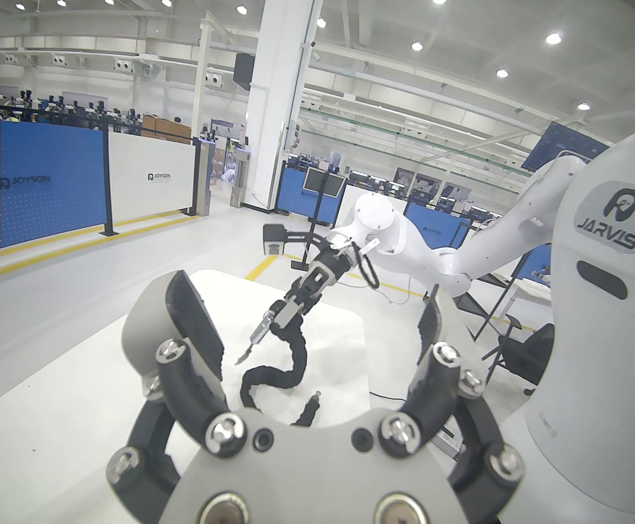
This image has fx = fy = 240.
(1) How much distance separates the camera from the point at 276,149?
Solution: Along the camera's viewing axis, the point at 276,149 is 415 cm out.
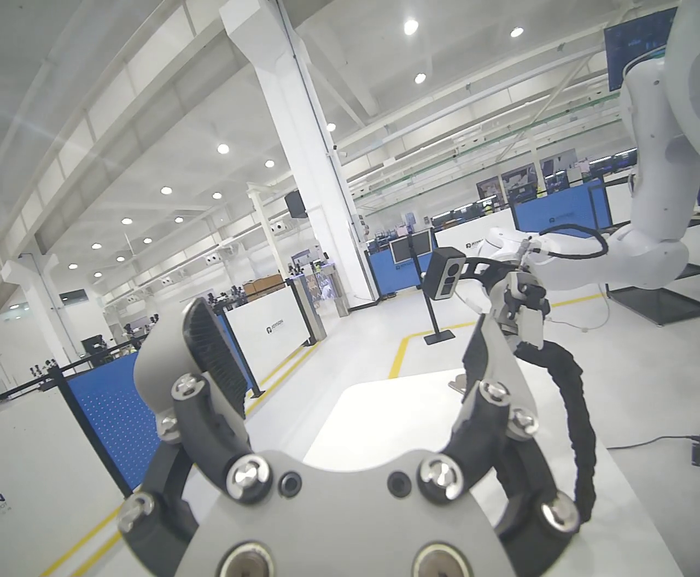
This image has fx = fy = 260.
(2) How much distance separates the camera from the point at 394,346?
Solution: Along the camera's viewing axis, the point at 394,346 is 296 cm out.
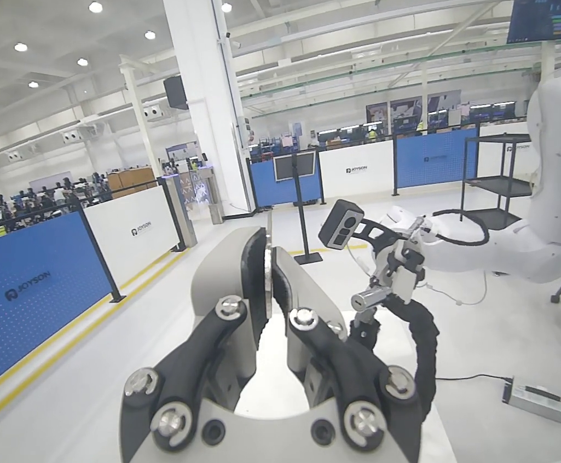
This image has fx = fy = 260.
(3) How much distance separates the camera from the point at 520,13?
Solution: Along the camera's viewing axis, the point at 520,13 is 294 cm out.
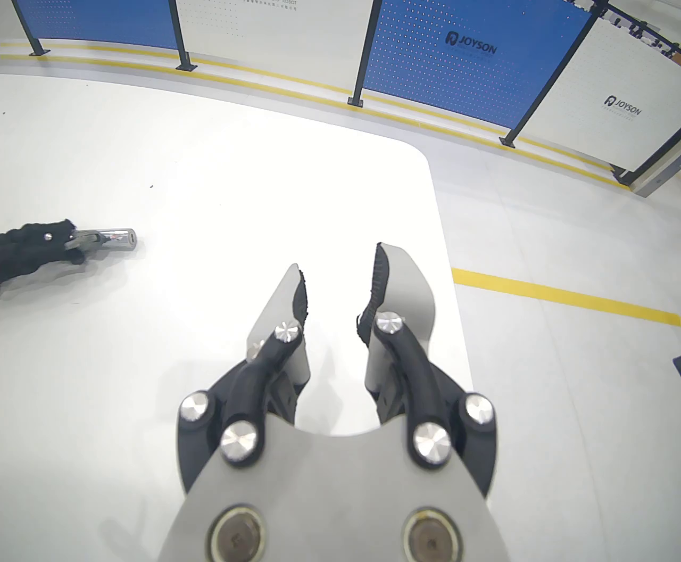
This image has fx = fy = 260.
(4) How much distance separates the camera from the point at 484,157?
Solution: Along the camera's viewing axis, the point at 484,157 is 202 cm out.
